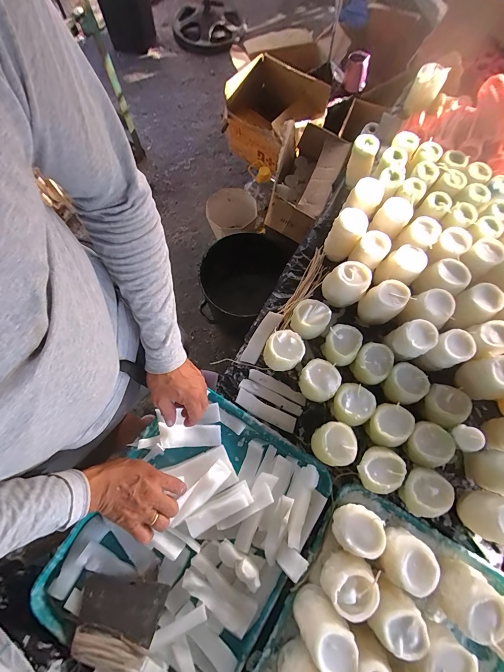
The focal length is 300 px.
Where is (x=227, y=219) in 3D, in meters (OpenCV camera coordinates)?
(-0.110, -0.522, 1.363)

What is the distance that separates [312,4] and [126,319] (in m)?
2.291

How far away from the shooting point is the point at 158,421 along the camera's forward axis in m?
0.557

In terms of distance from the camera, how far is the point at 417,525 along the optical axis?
534 millimetres

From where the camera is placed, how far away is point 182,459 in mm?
564

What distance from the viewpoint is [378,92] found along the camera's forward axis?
1.720 m

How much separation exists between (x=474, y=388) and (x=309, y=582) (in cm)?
45.6

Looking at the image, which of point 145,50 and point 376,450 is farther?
point 145,50

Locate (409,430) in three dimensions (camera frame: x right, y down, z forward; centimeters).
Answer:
(27.7, 16.6, 53.5)

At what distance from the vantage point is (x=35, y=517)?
36.3 cm

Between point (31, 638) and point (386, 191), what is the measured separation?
39.34 inches

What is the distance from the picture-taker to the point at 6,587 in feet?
1.636

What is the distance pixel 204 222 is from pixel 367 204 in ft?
3.251

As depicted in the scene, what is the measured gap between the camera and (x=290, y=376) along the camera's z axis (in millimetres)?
625

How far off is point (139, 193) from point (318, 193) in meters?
0.885

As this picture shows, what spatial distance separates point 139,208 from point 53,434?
0.883 ft

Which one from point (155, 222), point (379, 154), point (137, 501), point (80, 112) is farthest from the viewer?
point (379, 154)

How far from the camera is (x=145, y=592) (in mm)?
487

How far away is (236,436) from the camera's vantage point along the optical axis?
58.0cm

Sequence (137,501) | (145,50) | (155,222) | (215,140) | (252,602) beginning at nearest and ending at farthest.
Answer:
1. (155,222)
2. (137,501)
3. (252,602)
4. (215,140)
5. (145,50)

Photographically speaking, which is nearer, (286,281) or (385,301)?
(385,301)

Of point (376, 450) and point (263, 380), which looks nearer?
point (376, 450)

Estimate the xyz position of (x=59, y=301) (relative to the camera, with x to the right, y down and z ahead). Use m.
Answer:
(-0.165, -0.029, 0.260)
